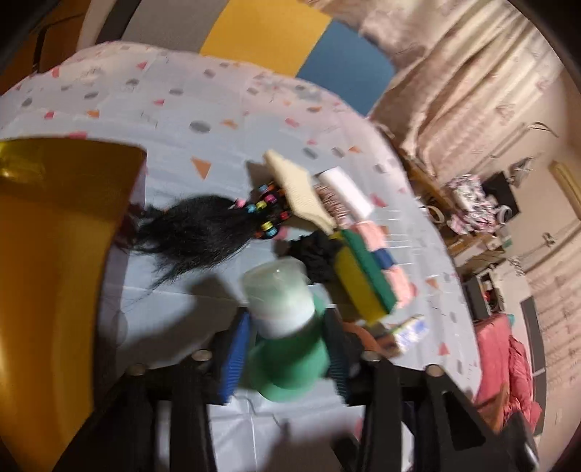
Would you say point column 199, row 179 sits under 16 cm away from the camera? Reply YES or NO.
NO
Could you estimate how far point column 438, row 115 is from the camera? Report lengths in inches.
About 30.8 in from the camera.
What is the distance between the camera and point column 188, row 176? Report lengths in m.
The depth is 0.204 m.
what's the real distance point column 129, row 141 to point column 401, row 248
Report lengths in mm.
I'd say 435 mm.
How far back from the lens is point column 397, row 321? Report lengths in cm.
26.6 cm.
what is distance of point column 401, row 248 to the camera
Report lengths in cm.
Maybe 35.7 cm.
